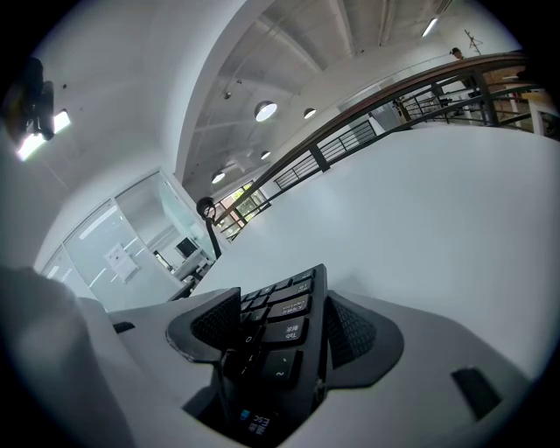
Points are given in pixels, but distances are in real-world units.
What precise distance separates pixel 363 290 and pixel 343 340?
44 mm

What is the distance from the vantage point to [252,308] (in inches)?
4.30

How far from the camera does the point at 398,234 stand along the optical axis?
0.110 meters

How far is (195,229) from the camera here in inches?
89.13

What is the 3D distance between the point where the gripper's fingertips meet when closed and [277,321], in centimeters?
2.8

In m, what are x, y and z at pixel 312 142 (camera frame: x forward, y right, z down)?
(0.812, 0.220, -0.567)

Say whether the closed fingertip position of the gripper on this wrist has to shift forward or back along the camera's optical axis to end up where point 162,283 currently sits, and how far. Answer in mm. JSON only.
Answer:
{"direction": "forward", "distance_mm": 1337}

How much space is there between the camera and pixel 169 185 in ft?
5.673

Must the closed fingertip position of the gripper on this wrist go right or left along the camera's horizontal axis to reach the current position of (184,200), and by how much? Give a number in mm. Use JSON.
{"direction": "left", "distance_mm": 1562}

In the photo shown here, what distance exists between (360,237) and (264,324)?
13.7 centimetres

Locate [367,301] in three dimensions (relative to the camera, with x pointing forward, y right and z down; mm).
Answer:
(69, 56, 49)

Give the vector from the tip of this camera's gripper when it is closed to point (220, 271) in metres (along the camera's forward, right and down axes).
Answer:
(0.276, -0.184, 0.095)

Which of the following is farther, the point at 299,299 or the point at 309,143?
the point at 309,143

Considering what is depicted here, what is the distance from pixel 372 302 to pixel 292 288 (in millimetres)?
63

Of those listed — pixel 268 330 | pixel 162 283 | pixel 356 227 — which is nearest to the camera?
pixel 268 330

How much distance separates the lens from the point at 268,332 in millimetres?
80

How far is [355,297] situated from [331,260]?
0.240 feet

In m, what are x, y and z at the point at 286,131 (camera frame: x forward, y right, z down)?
(5.094, 0.255, -4.061)

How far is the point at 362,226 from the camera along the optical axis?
0.520 ft

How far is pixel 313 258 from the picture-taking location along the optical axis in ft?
0.564

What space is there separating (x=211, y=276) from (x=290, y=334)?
41.6 cm

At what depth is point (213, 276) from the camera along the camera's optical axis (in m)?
0.384

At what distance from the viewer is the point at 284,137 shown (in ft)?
17.610

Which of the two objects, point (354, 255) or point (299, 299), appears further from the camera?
point (354, 255)

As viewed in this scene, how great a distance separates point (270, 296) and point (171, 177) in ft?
8.434

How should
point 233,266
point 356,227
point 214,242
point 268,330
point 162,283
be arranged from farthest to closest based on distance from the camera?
1. point 162,283
2. point 214,242
3. point 233,266
4. point 356,227
5. point 268,330

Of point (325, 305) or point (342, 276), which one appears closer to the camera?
point (325, 305)
